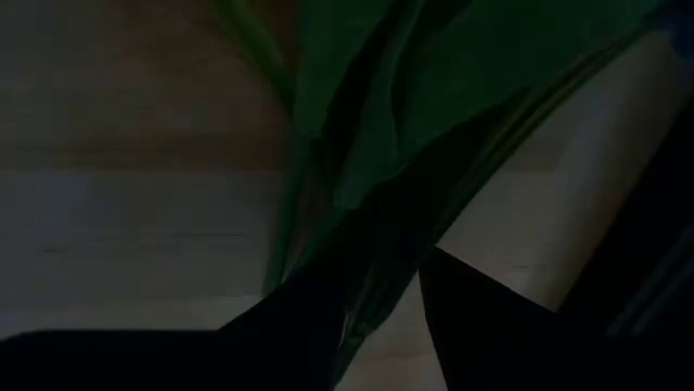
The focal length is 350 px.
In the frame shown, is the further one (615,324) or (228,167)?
(615,324)

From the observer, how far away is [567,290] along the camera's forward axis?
6.17 inches

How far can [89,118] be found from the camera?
0.08 meters

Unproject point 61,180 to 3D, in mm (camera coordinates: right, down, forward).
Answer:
(-69, -4, 84)

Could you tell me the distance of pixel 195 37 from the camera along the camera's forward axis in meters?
0.07

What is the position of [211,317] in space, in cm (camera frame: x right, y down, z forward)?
(-4.7, 4.1, 12.0)

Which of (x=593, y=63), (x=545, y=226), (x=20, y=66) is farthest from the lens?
(x=545, y=226)

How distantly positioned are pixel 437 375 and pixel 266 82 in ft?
0.53

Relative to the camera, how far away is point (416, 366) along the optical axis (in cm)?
16.7

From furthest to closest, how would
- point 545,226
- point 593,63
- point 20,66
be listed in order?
point 545,226, point 593,63, point 20,66

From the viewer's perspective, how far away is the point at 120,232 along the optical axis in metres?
0.10

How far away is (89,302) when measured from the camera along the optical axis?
0.348 ft

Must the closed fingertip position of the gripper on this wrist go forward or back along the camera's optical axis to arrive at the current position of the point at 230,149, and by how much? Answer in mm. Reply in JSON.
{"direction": "back", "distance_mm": 21}

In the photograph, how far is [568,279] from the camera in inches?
6.00

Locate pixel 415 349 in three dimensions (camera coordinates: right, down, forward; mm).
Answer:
(30, 68, 158)

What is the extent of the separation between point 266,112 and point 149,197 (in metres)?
0.04

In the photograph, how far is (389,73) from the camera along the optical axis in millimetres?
80

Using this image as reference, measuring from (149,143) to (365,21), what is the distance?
0.06 metres

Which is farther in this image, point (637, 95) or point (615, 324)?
point (615, 324)

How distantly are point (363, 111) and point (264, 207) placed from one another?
3.9 cm

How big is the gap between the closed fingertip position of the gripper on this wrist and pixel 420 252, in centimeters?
1.1

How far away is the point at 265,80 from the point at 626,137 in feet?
0.37

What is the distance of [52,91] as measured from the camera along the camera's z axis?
0.240 ft

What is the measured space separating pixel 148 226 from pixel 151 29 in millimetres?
51

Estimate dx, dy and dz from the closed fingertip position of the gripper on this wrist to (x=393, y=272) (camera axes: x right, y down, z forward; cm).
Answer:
(0.3, 0.5, 0.1)

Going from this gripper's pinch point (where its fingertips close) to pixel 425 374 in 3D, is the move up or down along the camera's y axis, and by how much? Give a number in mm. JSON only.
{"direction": "down", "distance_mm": 68}

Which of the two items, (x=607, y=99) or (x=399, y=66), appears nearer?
(x=399, y=66)
